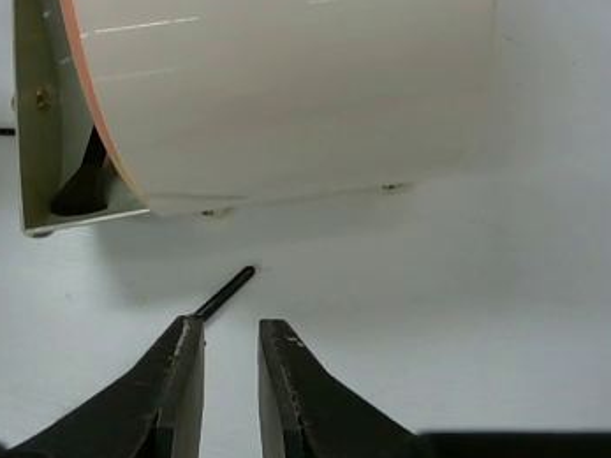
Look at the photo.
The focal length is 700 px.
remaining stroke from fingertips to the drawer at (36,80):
0.297 m.
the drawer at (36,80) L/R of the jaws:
Left.
